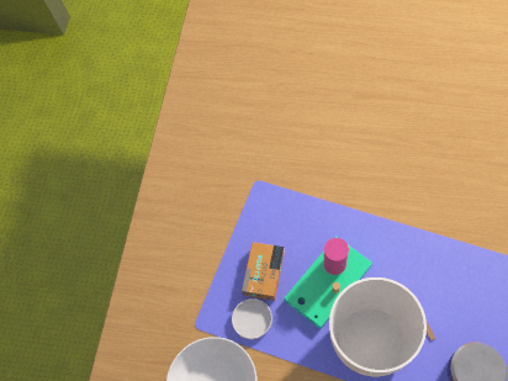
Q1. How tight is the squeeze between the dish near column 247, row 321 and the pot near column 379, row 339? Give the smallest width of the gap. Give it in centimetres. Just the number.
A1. 10.1

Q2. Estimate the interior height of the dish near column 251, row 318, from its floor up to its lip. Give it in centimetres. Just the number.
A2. 1.1

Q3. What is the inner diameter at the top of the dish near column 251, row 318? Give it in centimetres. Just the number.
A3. 6.2

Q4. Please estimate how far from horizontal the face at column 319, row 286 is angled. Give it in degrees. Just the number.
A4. 0

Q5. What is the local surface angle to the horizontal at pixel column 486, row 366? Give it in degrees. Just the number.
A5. 0

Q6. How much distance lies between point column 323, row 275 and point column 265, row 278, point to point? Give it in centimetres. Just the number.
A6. 9.5

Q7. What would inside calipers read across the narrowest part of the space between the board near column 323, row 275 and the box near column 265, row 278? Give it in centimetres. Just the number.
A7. 1.5

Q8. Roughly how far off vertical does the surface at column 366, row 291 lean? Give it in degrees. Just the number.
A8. 6

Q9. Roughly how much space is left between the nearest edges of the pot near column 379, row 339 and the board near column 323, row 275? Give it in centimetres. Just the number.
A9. 1.4

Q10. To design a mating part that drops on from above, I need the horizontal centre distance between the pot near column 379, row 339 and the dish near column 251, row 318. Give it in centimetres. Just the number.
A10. 19.3

